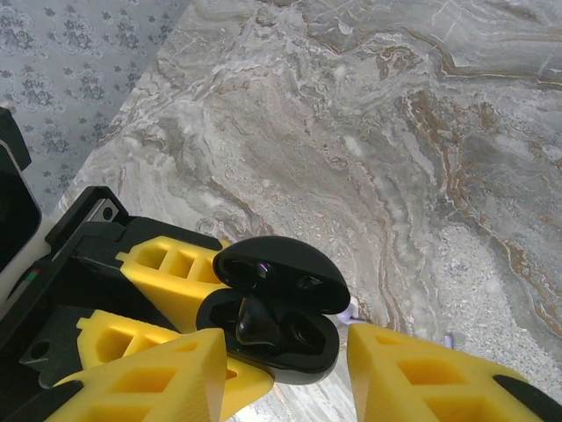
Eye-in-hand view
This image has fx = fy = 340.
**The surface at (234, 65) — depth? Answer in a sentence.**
It's 524 mm away.

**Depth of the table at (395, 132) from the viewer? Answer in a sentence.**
I'd estimate 380 mm.

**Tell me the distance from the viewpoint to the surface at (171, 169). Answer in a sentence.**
Its depth is about 506 mm.

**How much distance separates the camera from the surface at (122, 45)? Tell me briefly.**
Roughly 625 mm.

